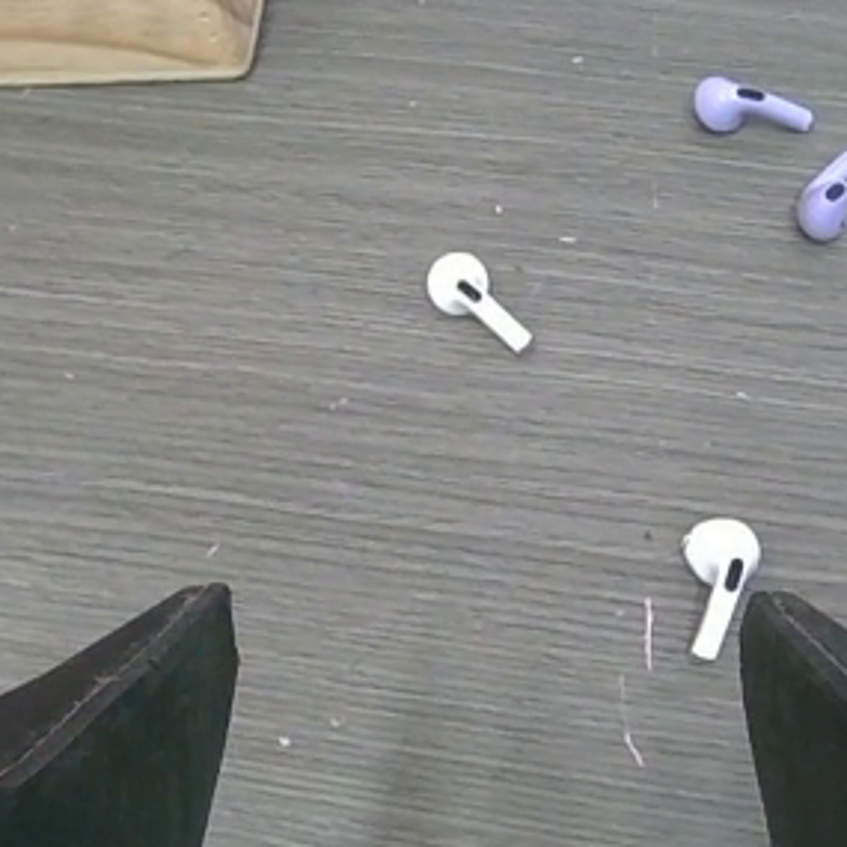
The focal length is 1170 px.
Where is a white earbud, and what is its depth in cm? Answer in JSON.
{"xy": [717, 551], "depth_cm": 26.4}
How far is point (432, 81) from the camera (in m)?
0.340
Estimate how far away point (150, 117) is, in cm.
34.1
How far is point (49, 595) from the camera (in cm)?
27.9
